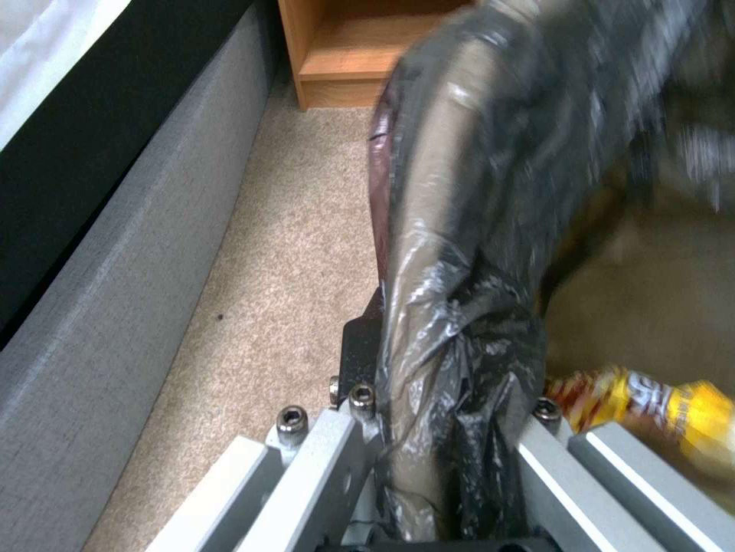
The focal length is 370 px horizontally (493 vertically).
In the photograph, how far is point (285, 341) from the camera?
57.8 centimetres

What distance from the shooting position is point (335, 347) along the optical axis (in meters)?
0.560

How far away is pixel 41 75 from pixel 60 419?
269 mm

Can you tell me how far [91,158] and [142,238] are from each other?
0.295 feet

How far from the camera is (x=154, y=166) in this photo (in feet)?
1.719

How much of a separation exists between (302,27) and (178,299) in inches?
20.34

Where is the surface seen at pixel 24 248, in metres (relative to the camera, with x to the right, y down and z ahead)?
(-0.355, -0.024, 0.385)

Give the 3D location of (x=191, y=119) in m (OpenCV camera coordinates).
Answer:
(-0.273, -0.185, 0.579)

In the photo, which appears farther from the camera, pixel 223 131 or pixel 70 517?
pixel 223 131

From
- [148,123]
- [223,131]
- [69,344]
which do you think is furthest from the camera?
[223,131]

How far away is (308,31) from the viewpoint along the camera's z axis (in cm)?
84.5

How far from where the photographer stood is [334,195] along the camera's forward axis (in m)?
0.718

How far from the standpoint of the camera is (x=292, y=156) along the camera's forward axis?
0.787 meters

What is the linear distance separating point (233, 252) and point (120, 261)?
8.82 inches

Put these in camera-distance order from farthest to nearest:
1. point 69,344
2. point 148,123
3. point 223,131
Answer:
point 223,131 > point 148,123 > point 69,344

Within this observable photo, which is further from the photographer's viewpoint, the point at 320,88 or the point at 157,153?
the point at 320,88

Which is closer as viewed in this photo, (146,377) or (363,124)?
(146,377)

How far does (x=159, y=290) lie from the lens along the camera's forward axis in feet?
1.762

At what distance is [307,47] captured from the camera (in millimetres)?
844

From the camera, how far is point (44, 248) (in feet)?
1.336

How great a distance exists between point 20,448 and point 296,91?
674 millimetres

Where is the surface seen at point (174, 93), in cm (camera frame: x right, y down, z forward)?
(-29.2, -20.9, 56.4)

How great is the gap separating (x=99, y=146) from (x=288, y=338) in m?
0.307
